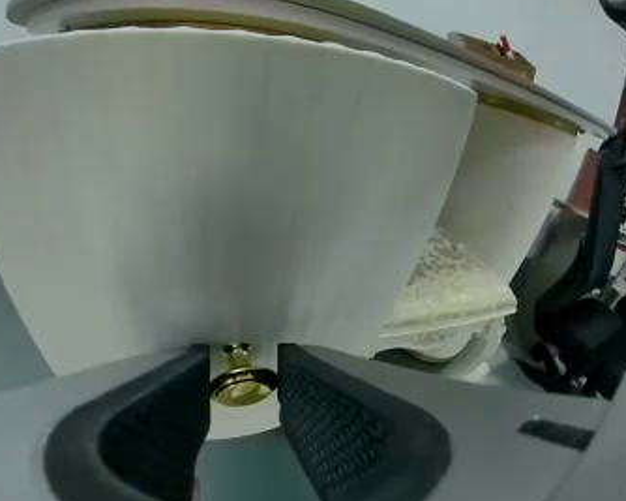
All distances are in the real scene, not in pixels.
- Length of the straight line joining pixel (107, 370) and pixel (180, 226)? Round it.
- Close to 2 inches.
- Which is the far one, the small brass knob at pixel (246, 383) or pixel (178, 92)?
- It's the small brass knob at pixel (246, 383).
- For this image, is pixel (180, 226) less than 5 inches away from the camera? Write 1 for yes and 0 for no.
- 1
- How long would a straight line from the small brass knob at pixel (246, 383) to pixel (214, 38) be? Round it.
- That's roughly 4 inches.
